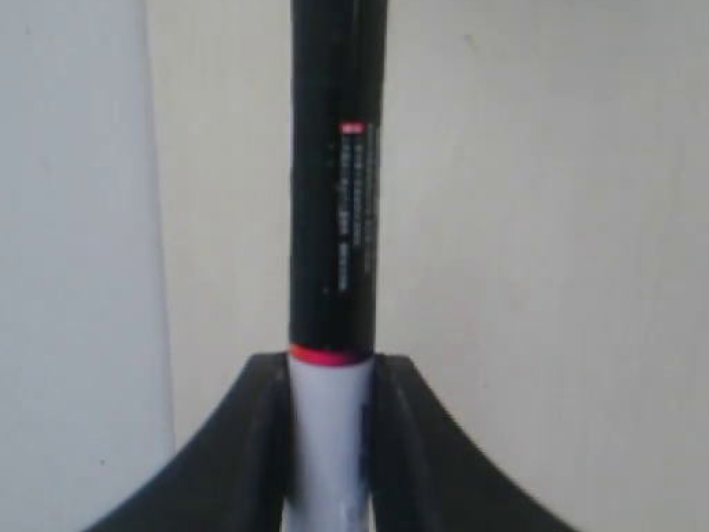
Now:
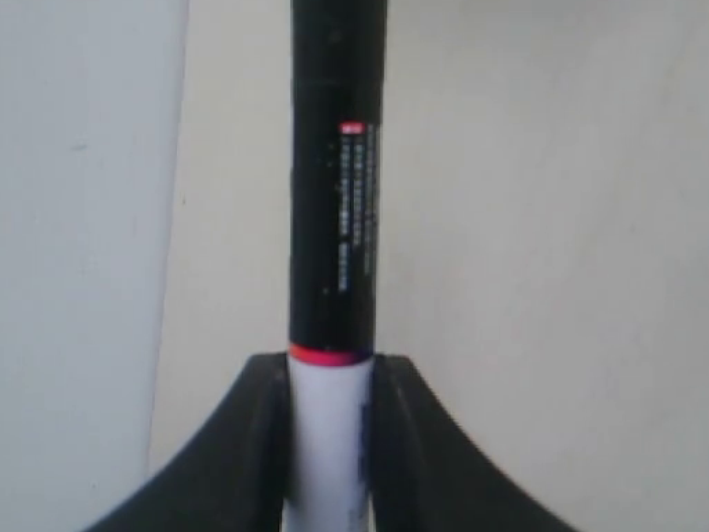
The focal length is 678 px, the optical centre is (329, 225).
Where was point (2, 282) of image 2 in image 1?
out of view
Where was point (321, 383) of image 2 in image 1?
moved
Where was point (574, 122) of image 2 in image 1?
out of view
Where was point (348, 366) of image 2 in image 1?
moved
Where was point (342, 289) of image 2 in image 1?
moved
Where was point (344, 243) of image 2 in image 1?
moved
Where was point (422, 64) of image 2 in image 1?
out of view
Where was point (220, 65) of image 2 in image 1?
out of view
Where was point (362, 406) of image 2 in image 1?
moved
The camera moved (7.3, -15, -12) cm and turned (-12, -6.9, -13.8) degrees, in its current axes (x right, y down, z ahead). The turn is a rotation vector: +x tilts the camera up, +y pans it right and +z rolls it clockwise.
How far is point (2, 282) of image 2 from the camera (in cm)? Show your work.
Same point in image 1: out of view, so can't triangulate
Estimated depth ~ 31.3 cm
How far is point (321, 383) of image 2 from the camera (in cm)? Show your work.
Same point in image 1: it moved, so can't triangulate
Estimated depth ~ 10.2 cm
